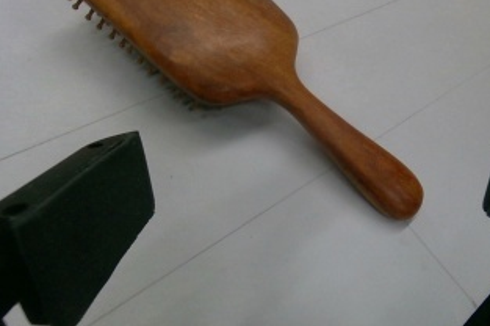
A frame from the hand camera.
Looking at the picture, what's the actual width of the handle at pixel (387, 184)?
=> The handle at pixel (387, 184): about 2.2 centimeters.
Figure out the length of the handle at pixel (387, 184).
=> Somewhere around 10.1 centimeters.
